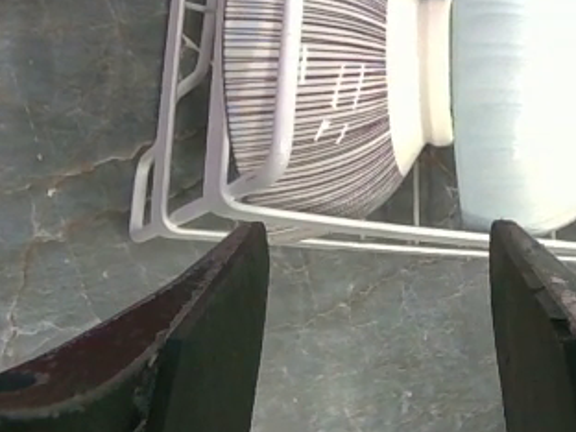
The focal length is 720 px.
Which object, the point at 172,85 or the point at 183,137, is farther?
the point at 183,137

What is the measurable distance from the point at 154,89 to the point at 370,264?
125 mm

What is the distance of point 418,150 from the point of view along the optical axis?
0.226 m

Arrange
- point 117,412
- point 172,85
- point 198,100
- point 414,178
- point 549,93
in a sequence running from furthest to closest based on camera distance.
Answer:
point 414,178 > point 198,100 > point 172,85 > point 549,93 > point 117,412

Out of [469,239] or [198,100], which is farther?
[198,100]

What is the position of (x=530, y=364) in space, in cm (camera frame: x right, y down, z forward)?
(3.5, 2.2, 10.3)

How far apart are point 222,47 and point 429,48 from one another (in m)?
0.061

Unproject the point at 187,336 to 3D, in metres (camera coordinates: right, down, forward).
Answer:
(-0.012, 0.014, 0.092)

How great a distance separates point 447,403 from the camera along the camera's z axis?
347 mm

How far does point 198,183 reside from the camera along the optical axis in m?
0.310

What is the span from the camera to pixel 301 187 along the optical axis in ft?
0.674

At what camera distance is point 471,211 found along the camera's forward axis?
0.236 metres

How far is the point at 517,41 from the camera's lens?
213 mm

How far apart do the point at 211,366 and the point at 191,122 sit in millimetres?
221

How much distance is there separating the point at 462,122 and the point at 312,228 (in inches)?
2.24

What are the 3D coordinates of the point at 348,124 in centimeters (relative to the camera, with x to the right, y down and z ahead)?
(1.7, -2.6, 20.1)

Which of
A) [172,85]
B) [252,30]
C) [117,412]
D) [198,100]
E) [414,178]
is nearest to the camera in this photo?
[117,412]

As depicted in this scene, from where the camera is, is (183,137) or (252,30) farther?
(183,137)

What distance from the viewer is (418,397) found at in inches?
13.40

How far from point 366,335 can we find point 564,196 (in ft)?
0.431

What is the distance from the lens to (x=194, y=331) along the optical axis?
0.094 m

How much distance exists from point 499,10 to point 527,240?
11.8 cm

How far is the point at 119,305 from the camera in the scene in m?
0.292
